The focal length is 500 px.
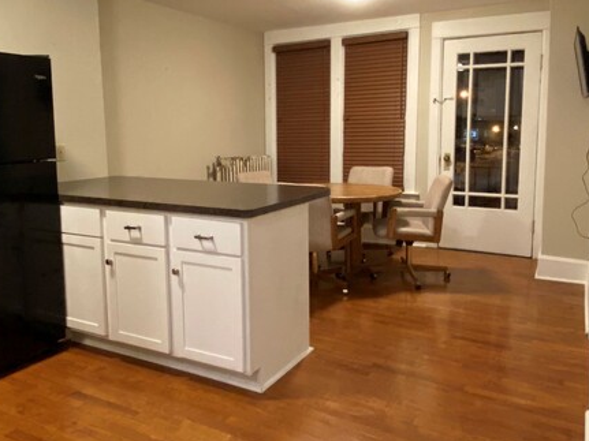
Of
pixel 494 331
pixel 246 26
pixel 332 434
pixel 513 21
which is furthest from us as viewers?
pixel 246 26

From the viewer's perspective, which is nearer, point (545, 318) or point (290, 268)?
point (290, 268)

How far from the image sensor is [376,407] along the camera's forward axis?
231cm

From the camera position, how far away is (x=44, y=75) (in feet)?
8.79

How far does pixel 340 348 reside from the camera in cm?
291

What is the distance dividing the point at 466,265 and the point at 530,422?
2517 mm

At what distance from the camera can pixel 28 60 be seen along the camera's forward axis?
2586 mm

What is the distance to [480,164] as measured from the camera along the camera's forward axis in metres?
4.92

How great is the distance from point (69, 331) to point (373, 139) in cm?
351

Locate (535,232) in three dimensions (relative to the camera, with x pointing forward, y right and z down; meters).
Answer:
(4.75, 2.27, 0.11)

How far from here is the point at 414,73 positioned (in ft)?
16.4

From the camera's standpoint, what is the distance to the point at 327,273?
166 inches

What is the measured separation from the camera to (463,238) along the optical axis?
5.10m

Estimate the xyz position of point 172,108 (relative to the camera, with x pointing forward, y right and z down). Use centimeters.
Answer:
(461, -113, -105)

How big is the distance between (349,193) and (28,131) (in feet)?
7.78

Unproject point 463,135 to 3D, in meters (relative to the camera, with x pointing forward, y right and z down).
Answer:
(4.94, 1.68, -0.85)

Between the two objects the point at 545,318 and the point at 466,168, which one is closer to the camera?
the point at 545,318

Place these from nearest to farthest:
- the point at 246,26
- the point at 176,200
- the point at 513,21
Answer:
the point at 176,200, the point at 513,21, the point at 246,26

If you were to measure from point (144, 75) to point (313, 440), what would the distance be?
337 centimetres

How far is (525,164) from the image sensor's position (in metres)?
4.71

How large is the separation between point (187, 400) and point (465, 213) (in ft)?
11.7

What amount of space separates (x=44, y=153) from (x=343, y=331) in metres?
2.03
